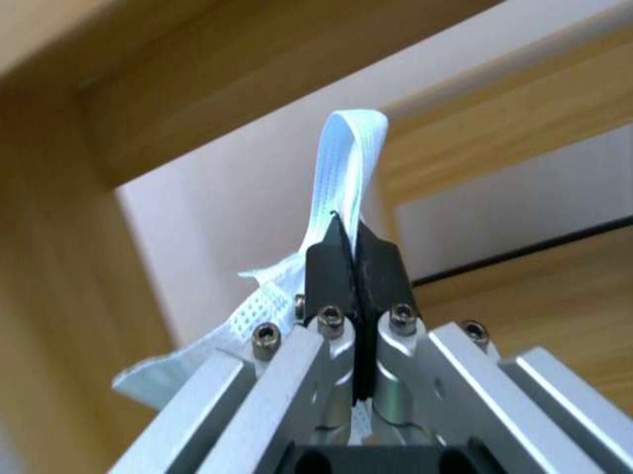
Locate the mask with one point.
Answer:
[350, 165]

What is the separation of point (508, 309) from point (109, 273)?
2.773 ft

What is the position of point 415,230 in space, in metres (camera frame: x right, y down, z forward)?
(0.286, -0.008, 0.931)

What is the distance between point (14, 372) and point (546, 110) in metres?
0.810

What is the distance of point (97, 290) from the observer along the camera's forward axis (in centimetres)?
63.8

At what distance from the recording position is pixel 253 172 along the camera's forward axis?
3.213ft

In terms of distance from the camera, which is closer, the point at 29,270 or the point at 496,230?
the point at 29,270

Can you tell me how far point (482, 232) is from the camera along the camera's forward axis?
89.5cm

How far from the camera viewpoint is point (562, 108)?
1.267 ft

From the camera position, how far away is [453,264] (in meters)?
0.936

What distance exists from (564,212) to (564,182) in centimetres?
6.2

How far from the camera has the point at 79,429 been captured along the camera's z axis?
558 millimetres

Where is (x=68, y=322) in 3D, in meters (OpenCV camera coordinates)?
(-0.456, 0.122, 0.574)

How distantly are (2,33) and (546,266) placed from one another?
0.980 m

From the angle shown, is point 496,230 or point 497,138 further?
point 496,230

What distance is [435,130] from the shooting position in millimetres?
422

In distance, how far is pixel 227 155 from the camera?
38.55 inches

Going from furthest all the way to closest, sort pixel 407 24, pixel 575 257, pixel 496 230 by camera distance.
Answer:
pixel 496 230, pixel 575 257, pixel 407 24
